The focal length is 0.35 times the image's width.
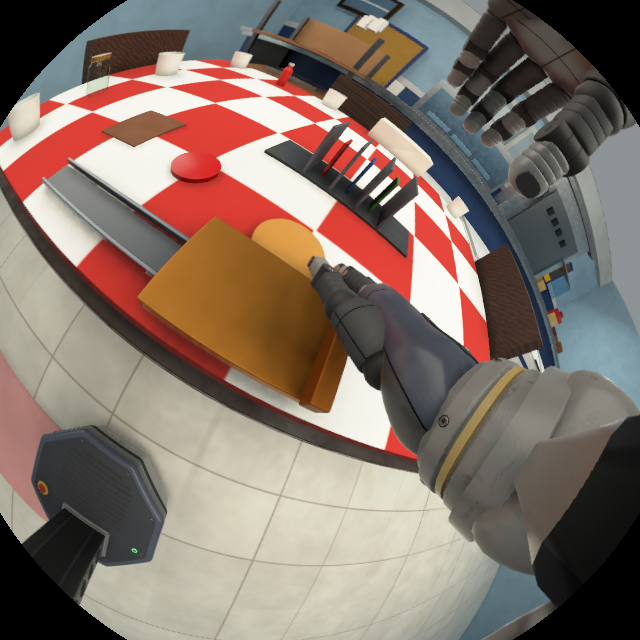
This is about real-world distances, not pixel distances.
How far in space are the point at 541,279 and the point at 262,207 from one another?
3.983 m

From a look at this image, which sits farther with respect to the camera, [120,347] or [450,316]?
[120,347]

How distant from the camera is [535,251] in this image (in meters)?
1.887

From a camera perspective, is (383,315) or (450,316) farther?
(450,316)

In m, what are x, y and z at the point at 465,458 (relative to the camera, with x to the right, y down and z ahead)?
(0.040, 0.038, 0.044)

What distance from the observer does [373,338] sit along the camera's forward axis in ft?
0.325

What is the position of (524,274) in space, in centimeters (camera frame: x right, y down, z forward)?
(256.7, -57.1, 195.9)

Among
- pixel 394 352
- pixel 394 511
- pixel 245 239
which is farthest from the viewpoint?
pixel 394 511

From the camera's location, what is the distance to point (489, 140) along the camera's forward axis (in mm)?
95

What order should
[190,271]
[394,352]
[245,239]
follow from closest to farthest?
[394,352] → [190,271] → [245,239]

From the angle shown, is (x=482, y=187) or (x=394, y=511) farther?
(x=482, y=187)

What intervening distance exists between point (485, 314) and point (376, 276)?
0.609 meters

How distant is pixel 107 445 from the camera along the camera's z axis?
1.251ft

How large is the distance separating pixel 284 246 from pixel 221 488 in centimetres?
96.3

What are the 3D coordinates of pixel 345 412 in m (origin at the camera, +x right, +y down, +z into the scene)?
(0.029, 0.106, 0.243)

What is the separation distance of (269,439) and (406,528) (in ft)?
4.091

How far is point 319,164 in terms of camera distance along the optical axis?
401 millimetres

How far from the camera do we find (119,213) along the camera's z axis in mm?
165

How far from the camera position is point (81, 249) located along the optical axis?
0.449 ft

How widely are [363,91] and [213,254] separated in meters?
1.373

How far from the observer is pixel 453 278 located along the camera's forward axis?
1.870 feet

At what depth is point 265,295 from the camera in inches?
8.06

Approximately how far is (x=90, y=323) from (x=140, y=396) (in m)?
0.401
